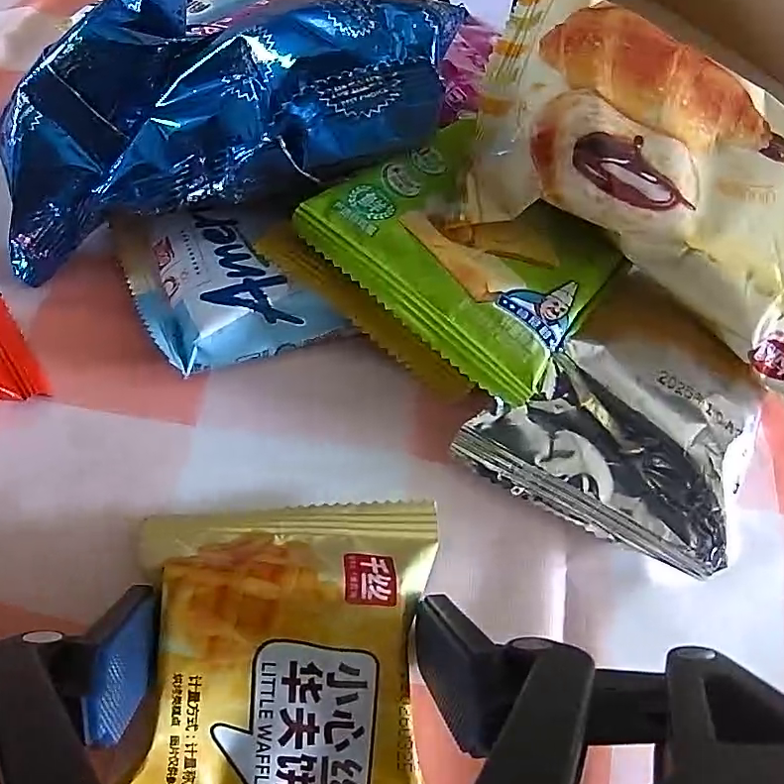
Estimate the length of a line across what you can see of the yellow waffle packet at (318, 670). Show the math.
Physical size ≈ 4.5 cm
Opposite edges: (158, 659), (407, 677)
Size in the image = √((407 - 158)² + (677 - 659)²) = 250 px
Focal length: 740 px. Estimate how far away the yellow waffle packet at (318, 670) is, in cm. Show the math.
Distance = focal length · physical size / size in the image = 740 · 4.5 / 250 = 13.3 cm
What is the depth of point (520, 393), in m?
0.161
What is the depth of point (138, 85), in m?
0.181
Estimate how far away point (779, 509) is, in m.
0.177
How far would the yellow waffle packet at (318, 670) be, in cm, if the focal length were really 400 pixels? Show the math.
Distance = focal length · physical size / size in the image = 400 · 4.5 / 250 = 7.2 cm
